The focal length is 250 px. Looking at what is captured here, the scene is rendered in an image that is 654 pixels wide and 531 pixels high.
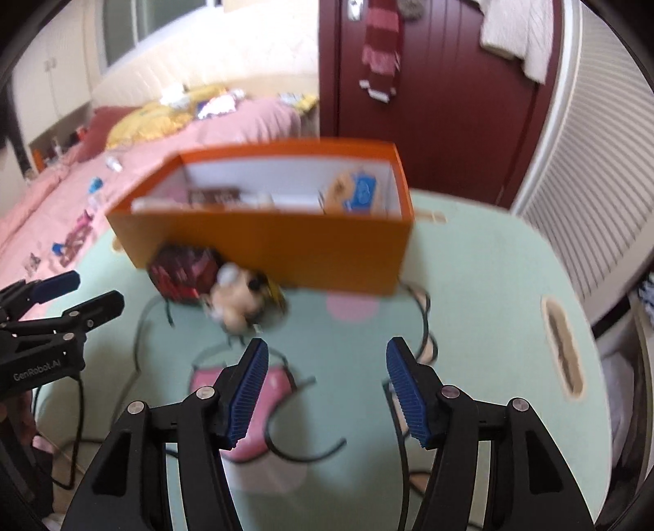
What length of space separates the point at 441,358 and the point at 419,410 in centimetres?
8.4

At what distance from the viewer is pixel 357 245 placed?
0.469ft

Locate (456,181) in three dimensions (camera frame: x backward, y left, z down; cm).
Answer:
(-80.4, -48.5, -36.3)

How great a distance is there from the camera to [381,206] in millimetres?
214

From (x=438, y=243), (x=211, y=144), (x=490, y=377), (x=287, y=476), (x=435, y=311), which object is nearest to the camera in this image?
(x=287, y=476)

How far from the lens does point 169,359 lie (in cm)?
13.9

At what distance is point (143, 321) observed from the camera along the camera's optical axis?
15.8 cm

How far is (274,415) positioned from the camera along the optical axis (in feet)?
0.40

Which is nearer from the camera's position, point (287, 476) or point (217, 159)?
point (287, 476)

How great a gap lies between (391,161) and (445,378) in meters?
0.19

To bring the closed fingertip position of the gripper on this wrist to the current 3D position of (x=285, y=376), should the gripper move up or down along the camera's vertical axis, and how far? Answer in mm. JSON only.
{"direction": "down", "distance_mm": 21}

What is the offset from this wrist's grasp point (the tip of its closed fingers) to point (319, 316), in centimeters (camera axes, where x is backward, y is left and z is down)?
(-3.5, 0.6, -1.1)

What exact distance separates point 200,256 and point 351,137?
86.7cm

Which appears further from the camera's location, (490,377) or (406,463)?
(490,377)

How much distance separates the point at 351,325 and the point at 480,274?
12.5cm

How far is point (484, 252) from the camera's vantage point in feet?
0.68

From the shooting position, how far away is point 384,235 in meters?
0.13

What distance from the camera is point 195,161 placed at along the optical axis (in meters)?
0.24

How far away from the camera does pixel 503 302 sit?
16.9 cm

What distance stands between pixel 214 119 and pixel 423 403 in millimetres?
916

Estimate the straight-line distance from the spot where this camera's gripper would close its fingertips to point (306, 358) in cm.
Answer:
2.3

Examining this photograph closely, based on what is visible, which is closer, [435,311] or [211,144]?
[435,311]

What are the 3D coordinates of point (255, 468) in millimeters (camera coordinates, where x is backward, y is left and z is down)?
(-100, 37, 99)

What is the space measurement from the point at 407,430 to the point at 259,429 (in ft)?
0.26

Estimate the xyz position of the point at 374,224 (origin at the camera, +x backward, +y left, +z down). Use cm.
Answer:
(-12.9, -2.5, -2.8)

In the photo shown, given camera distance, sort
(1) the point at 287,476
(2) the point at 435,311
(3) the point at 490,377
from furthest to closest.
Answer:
(2) the point at 435,311 > (3) the point at 490,377 > (1) the point at 287,476

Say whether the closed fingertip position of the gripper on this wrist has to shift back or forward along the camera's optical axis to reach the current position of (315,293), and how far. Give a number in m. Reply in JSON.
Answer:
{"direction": "forward", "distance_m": 0.048}
